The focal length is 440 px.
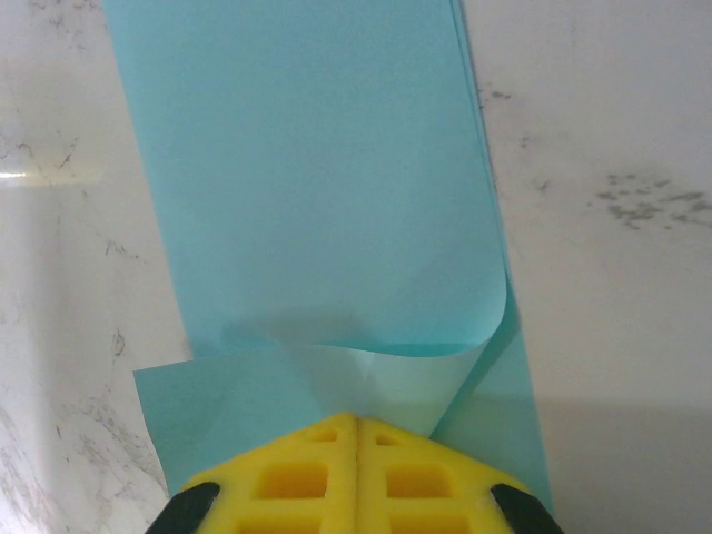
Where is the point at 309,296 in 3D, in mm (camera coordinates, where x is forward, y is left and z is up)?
(95, 10, -6)

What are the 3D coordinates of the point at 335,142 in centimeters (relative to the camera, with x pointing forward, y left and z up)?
(8.3, 0.4, 2.4)

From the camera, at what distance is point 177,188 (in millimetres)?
119

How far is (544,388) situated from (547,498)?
0.019 meters

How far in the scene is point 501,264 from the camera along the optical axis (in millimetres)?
68

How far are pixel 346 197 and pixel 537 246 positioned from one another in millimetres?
36

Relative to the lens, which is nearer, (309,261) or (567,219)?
(567,219)

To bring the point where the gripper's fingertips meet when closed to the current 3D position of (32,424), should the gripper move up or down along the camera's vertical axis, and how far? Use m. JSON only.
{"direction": "down", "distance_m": 0.059}

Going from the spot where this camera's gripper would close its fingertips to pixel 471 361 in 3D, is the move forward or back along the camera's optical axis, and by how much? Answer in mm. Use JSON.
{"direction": "back", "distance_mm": 19}

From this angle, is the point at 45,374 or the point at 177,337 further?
the point at 45,374

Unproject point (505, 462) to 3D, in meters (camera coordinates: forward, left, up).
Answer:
(0.074, -0.026, -0.033)

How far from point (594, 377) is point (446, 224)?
32mm

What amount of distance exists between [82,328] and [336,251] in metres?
0.149

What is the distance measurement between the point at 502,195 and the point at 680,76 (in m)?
0.025

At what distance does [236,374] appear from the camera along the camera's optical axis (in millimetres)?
116

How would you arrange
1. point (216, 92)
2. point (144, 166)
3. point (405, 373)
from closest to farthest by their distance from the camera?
point (405, 373), point (216, 92), point (144, 166)

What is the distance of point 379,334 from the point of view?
0.085 m

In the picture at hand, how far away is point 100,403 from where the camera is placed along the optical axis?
7.38 inches

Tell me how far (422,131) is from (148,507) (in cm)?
18.6

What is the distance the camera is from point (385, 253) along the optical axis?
0.081 metres

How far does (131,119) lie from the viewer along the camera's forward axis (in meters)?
0.127

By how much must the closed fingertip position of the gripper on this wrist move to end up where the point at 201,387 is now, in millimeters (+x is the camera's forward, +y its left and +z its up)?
(35, 46, 2)

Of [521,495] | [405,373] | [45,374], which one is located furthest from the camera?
[45,374]

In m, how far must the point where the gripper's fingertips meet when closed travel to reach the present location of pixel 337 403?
0.009

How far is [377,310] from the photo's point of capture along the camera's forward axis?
0.277ft

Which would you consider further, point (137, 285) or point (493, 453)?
point (137, 285)

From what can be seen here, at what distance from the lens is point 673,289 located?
5.5 centimetres
